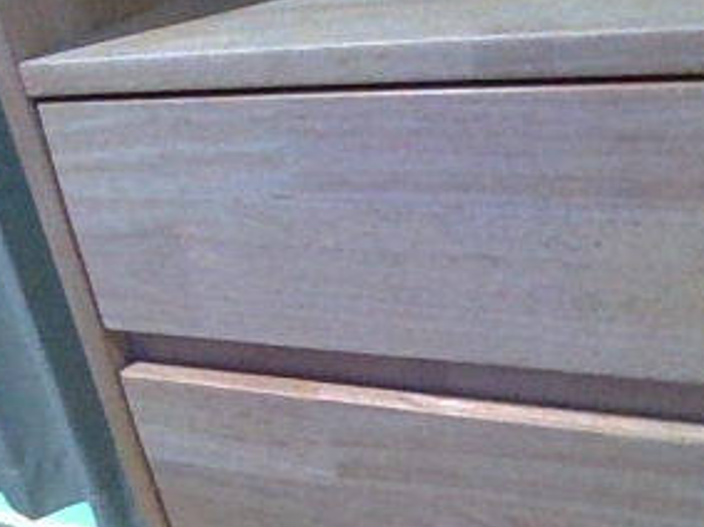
Prompt: Point (436, 476) is less than 300 millimeters from camera, true? Yes or no?
Response: no

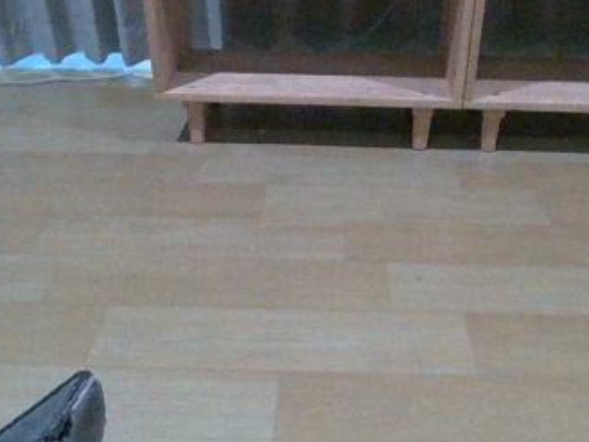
Prompt: Point (422, 279) is less than 1600 millimeters from camera, true? Yes or no?
Response: yes

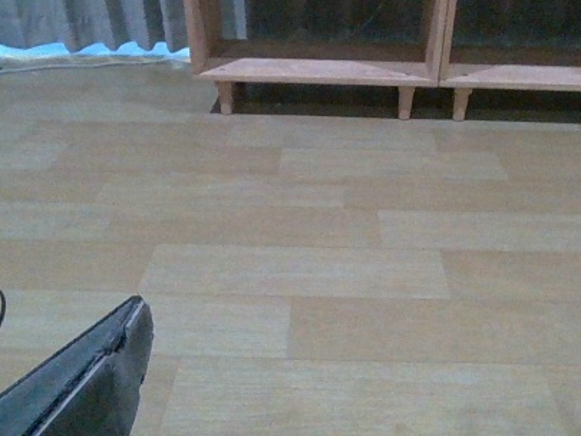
Prompt: Point (522, 294) is less than 1400 millimeters from camera, true? Yes or no?
Response: yes

